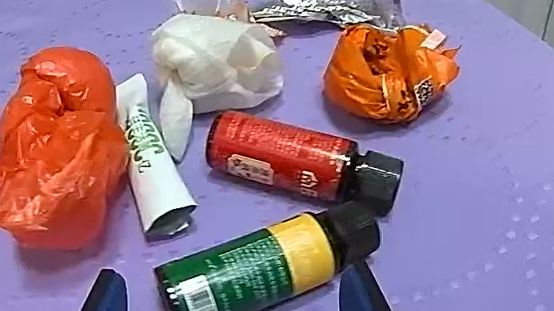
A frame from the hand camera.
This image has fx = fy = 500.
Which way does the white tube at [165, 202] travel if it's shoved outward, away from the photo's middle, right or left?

Left

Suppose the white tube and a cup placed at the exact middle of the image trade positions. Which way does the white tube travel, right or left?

Right

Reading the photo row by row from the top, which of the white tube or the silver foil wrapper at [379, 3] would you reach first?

The silver foil wrapper

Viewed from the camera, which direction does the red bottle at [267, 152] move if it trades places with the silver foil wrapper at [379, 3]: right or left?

Right

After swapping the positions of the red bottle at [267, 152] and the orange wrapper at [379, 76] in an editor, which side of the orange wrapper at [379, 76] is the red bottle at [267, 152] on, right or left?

Right

